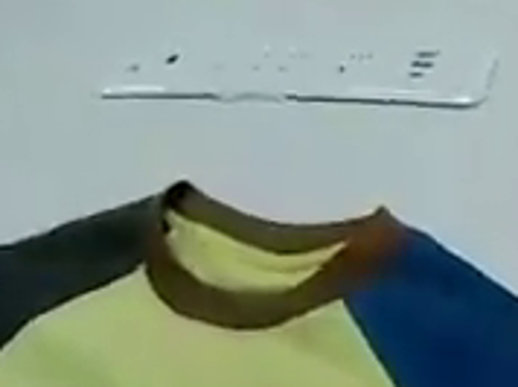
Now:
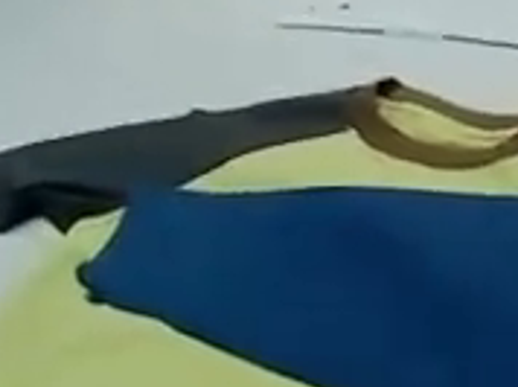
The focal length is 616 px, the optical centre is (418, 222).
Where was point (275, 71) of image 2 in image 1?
[95, 169]
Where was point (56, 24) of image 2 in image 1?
out of view
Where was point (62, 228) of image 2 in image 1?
out of view
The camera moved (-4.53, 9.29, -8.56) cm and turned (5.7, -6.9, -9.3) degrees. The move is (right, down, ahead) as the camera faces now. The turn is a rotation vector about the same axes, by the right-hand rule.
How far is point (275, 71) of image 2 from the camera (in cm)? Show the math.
In image 1: (95, 169)
Lens distortion: too large to triangulate
Depth ≈ 47.0 cm
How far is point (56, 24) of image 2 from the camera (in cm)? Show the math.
In image 1: out of view, so can't triangulate
Depth ≈ 74.8 cm
